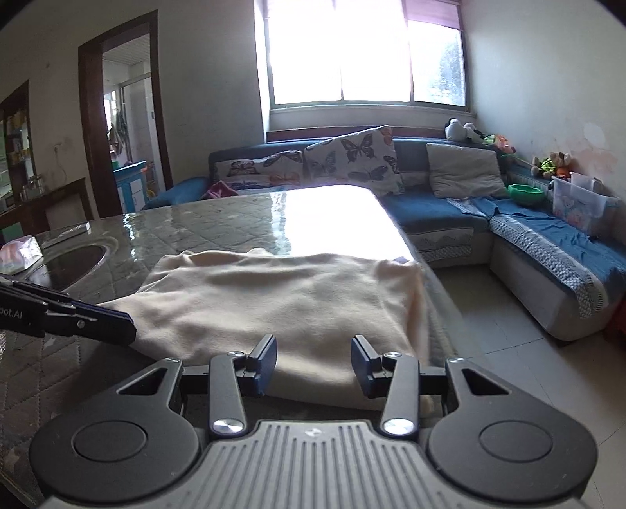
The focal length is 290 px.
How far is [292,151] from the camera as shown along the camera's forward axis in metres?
1.835

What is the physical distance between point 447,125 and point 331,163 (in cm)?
112.9

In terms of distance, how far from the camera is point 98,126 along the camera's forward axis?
1.859 meters

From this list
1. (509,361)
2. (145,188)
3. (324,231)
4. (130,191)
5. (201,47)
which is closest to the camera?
(324,231)

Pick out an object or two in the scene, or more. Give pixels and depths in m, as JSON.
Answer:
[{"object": "cream garment", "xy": [274, 302], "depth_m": 0.230}]

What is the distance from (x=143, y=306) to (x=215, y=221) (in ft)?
1.023

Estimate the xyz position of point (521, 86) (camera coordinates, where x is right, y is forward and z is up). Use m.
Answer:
(1.699, 1.536, 1.498)

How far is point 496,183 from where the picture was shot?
168.6cm

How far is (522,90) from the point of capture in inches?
60.63

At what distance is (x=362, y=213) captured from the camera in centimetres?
48.0

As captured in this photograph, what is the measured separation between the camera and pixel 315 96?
8.045ft

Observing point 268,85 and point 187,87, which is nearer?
point 187,87

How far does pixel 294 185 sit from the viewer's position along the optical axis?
71.49 inches

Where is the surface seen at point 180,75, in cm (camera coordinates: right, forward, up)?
(-99.2, 167.2, 147.8)

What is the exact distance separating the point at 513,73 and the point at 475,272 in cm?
181.5

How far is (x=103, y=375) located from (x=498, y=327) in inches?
54.17

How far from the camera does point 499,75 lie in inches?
69.04

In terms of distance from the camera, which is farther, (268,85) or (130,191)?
(130,191)
